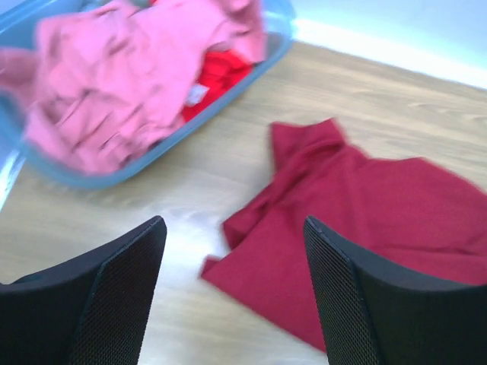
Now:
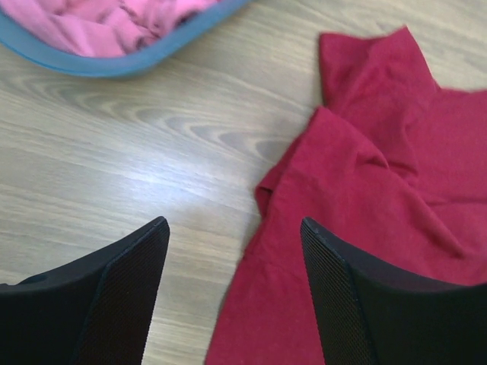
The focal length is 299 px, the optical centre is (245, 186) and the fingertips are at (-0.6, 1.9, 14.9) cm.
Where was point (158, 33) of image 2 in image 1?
[143, 150]
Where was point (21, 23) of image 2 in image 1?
[50, 162]
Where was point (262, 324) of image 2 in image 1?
out of view
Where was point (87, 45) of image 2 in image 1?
[92, 165]
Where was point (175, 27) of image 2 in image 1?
[156, 143]
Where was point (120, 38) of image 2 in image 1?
[116, 157]
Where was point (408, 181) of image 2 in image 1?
[353, 228]
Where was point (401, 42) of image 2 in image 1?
[330, 126]
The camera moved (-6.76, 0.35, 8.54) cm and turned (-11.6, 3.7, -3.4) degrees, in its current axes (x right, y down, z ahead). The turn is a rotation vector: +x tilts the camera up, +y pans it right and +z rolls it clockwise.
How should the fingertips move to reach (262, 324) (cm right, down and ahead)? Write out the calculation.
Match in image 1: out of view, so can't triangulate
Estimated depth ≈ 27.1 cm
Right of the camera ≈ 1.6 cm
Down from the camera ≈ 12.7 cm
From the fingertips = (right, down, depth) - fingertips = (1.6, 12.7, 27.1) - (-0.6, 1.9, 14.9) = (2.2, 10.8, 12.2) cm
Between the fingers? no
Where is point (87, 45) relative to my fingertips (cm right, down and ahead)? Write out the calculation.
Match in image 1: (92, 165)
Lens distortion: small
Corrected for the turn = (92, 165) rotated by (11.6, -3.7, 3.4) degrees = (63, 90)
Parallax in y = 90 - 45 = 45 px
Pixels from centre = 90 - 186 = -96 px
Depth = (focal length × move down - pixels from centre × move ahead) / parallax = (299 × 0.35 - (-96) × 8.54) / 45 = (104.65 - (-819.84)) / 45 = 924.49 / 45 = 20.5 cm
Right of the camera ≈ -11.0 cm
Down from the camera ≈ -9.9 cm
From the fingertips = (right, down, depth) - fingertips = (-11.0, -9.9, 20.5) - (-0.6, 1.9, 14.9) = (-10.4, -11.8, 5.6) cm
Between the fingers? no
